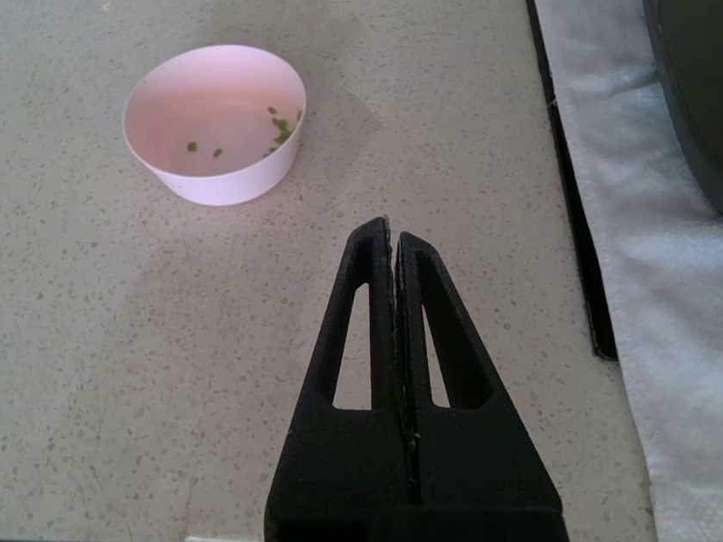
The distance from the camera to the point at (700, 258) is 34.6cm.
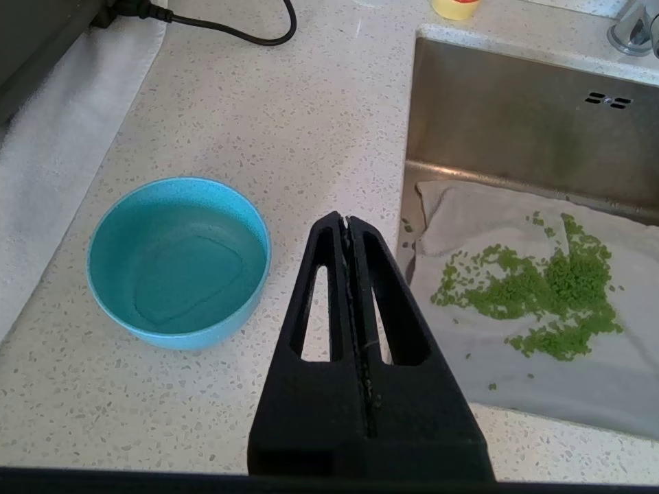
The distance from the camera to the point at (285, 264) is 33.0cm.
